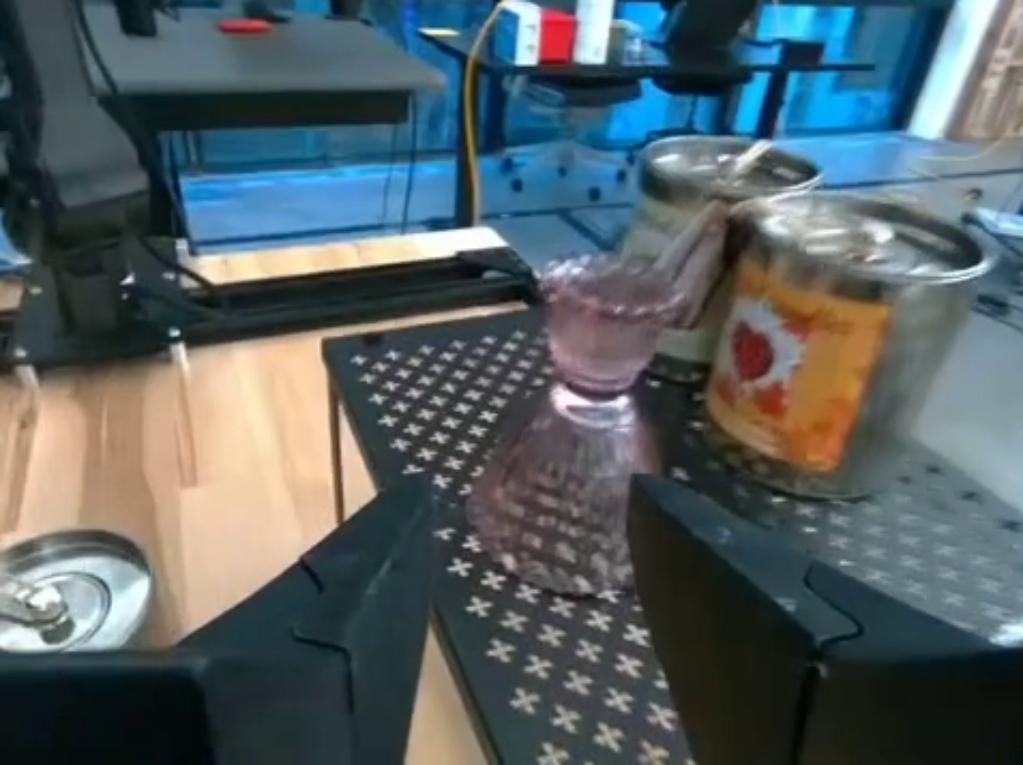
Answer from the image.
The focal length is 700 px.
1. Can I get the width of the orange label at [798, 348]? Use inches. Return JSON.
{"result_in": 2.0}
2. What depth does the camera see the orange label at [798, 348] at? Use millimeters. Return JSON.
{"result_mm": 228}
